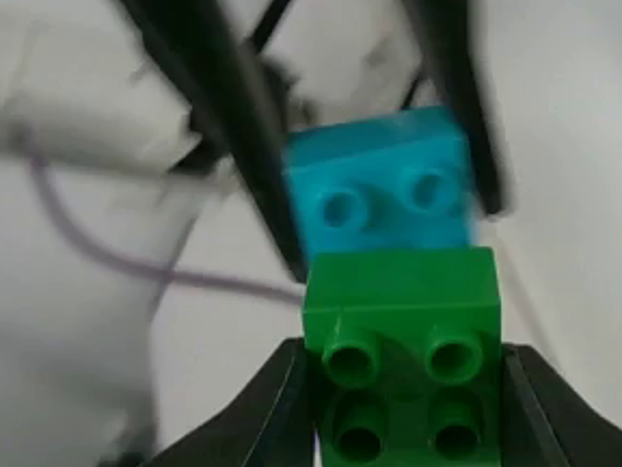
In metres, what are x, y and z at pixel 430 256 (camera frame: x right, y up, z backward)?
(0.021, -0.004, -0.144)

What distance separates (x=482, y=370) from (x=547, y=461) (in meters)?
0.042

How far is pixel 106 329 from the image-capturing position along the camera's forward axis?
1265 millimetres

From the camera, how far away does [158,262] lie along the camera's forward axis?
3.878ft

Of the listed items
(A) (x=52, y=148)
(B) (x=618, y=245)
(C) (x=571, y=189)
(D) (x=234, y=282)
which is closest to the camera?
(B) (x=618, y=245)

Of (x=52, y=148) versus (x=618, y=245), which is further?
(x=52, y=148)

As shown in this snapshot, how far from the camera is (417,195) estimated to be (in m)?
0.152

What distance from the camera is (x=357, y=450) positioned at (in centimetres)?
14.2

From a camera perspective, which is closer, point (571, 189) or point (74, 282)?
point (571, 189)

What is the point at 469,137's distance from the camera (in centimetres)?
15.8

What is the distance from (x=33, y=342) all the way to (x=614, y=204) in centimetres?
100.7

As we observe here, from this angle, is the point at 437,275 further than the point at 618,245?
No

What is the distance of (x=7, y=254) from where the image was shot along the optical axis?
3.716 feet

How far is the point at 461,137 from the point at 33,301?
1.123 metres

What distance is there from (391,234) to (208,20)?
1.94 inches

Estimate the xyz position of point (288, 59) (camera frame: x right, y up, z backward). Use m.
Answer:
(-0.020, 0.166, -0.824)

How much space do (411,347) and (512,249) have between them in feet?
1.190

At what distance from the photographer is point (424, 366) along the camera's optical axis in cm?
13.4

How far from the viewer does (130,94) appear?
496mm

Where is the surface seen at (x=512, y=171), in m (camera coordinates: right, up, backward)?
(0.119, 0.036, -0.491)

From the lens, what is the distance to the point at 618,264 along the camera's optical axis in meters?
0.400

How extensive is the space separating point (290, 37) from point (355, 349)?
0.728m

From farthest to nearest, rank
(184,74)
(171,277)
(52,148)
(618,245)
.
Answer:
(171,277) > (52,148) > (618,245) > (184,74)
